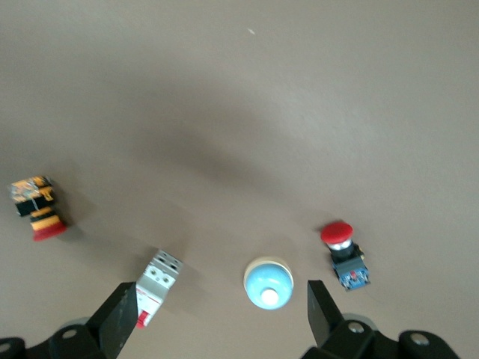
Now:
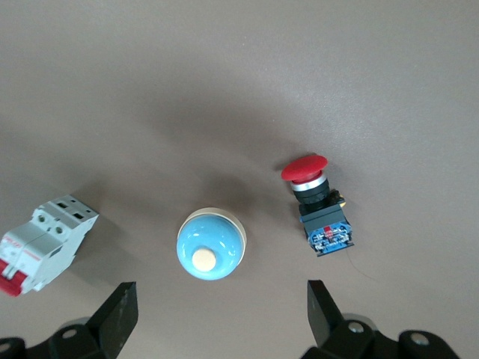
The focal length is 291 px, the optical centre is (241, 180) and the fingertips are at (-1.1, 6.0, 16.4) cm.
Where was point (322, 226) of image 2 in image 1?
[349, 270]
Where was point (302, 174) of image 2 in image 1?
[337, 239]
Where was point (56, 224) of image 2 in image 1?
[163, 276]
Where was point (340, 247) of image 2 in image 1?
[361, 285]
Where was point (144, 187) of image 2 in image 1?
[218, 243]
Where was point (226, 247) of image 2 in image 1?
[284, 287]
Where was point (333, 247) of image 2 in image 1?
[356, 285]
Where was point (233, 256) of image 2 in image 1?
[288, 293]
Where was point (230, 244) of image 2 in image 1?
[286, 284]
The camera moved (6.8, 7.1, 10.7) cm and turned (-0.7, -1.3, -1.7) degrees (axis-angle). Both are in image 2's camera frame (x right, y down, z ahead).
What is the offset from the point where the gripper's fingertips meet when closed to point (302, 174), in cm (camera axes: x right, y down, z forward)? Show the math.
In image 1: (337, 239)
Lens distortion: small
Corrected for the turn = (337, 239) rotated by (0.7, 1.3, 1.7) degrees = (342, 239)
Disparity in y = 239 - 174 = 65 px
Pixels from centre = 239 - 180 = 59 px
Depth = (focal length · move down - pixels from centre · move ahead) / disparity = (291 · 7.1 - 59 · 10.7) / 65 = (2066.1 - 631.3) / 65 = 1434.8 / 65 = 22.1 cm
Right of the camera = (x - centre x) · depth / focal length = (302 - 241) · 22.1 / 291 = 4.6 cm
Down from the camera = (y - centre y) · depth / focal length = (174 - 180) · 22.1 / 291 = -0.5 cm
Offset = (right, down, depth) - fingertips = (4.6, -0.5, 22.1) - (-1.1, 6.0, 16.4) = (5.7, -6.5, 5.7) cm
Between the fingers? no
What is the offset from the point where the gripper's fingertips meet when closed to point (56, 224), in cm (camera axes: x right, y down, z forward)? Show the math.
In image 1: (163, 276)
Lens distortion: small
Corrected for the turn = (163, 276) rotated by (0.7, 1.3, 1.7) degrees = (168, 269)
Disparity in x = 168 - 56 = 112 px
Pixels from centre = 168 - 241 = -73 px
Depth = (focal length · move right - pixels from centre · move ahead) / disparity = (291 · 6.8 - (-73) · 10.7) / 112 = (1978.8 - (-781.1)) / 112 = 2759.9 / 112 = 24.6 cm
Right of the camera ≈ -15.8 cm
Down from the camera ≈ 3.8 cm
Offset = (right, down, depth) - fingertips = (-15.8, 3.8, 24.6) - (-1.1, 6.0, 16.4) = (-14.7, -2.2, 8.2) cm
Between the fingers? no
